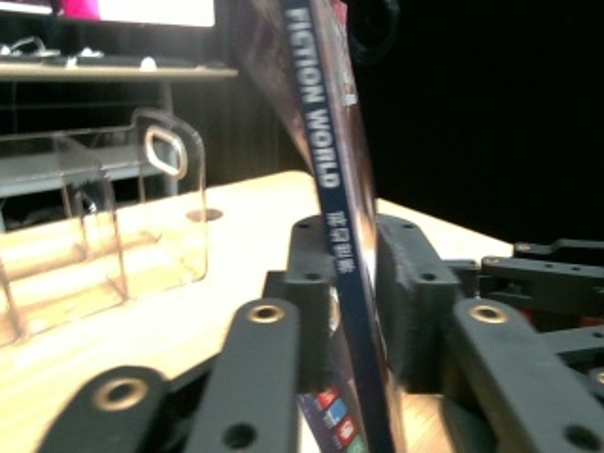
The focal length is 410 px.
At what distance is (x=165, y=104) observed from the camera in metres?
1.912

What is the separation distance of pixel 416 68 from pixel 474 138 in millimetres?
332

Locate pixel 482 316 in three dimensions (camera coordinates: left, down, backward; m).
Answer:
(-0.030, 0.015, -0.068)

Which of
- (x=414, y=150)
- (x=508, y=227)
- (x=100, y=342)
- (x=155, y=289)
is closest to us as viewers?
(x=100, y=342)

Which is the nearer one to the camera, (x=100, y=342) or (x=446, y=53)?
(x=100, y=342)

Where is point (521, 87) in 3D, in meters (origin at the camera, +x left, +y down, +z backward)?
(-0.647, -0.408, -1.183)

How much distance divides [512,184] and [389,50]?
65.8 centimetres

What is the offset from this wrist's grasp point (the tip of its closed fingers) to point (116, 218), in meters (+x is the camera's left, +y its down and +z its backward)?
(0.162, -0.015, -0.220)

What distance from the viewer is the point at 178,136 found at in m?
0.384

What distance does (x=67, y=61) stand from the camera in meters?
1.356

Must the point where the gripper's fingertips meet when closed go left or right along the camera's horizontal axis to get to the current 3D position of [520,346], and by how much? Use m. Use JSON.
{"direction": "right", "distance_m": 0.019}

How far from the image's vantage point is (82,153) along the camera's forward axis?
34.8 cm

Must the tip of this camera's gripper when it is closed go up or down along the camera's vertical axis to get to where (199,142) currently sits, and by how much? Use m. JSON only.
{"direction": "up", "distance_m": 0.081}

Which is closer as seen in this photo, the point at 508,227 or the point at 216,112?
the point at 508,227

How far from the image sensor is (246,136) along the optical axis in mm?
2624

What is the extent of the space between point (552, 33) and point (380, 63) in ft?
1.940

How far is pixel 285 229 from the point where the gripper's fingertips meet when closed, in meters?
0.422

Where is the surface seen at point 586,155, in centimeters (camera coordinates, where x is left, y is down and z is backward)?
(-77.7, -19.4, -109.4)

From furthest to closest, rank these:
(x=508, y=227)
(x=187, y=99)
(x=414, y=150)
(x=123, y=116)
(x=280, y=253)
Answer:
(x=187, y=99)
(x=123, y=116)
(x=414, y=150)
(x=508, y=227)
(x=280, y=253)

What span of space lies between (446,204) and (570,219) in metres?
0.398

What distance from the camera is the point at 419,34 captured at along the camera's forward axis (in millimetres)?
1395

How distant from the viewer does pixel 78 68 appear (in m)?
1.356

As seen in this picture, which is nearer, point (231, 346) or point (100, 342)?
point (231, 346)

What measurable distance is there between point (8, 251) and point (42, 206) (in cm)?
175.5

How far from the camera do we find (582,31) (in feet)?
3.420

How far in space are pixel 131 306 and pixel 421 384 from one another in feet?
1.104

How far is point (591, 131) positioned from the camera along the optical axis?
107.2 centimetres
